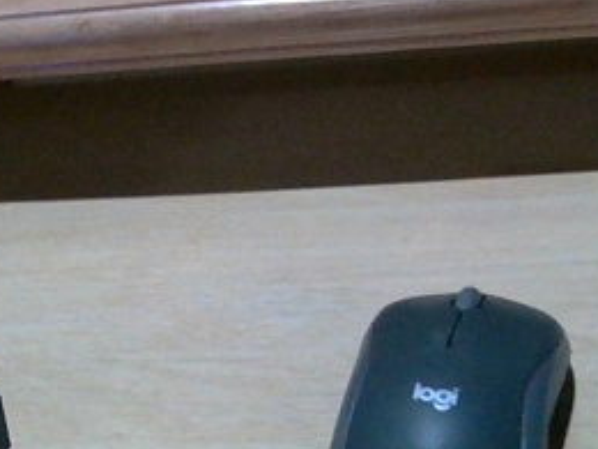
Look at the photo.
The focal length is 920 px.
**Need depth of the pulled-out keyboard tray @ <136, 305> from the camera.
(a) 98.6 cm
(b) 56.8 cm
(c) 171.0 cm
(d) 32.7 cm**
(d) 32.7 cm

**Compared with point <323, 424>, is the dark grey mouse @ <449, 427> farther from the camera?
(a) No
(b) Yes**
(a) No

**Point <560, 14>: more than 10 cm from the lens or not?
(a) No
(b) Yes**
(b) Yes

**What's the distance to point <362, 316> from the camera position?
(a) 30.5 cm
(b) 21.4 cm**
(a) 30.5 cm

